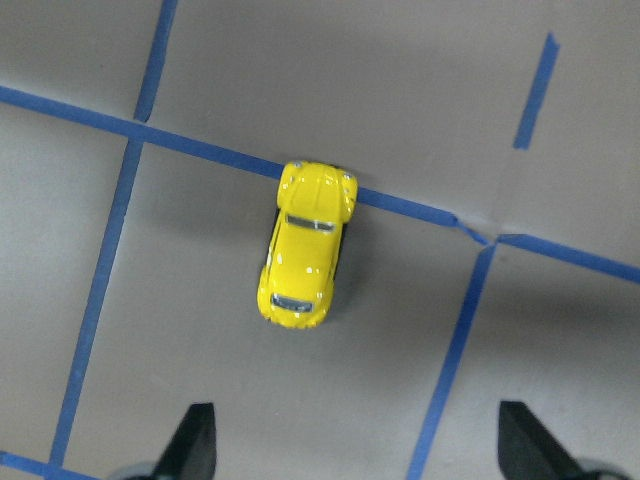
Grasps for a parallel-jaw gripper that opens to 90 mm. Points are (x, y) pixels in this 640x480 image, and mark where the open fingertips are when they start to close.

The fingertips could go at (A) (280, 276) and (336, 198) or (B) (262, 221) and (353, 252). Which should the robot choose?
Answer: B

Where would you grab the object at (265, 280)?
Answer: [[257, 232], [354, 255]]

